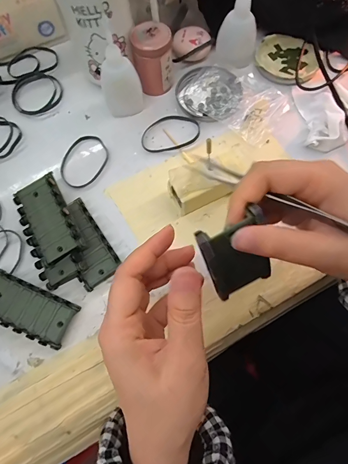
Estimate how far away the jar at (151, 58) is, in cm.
36.0
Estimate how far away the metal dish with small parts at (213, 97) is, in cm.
37.5
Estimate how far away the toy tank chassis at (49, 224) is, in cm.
30.1
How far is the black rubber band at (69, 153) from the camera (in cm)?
35.0
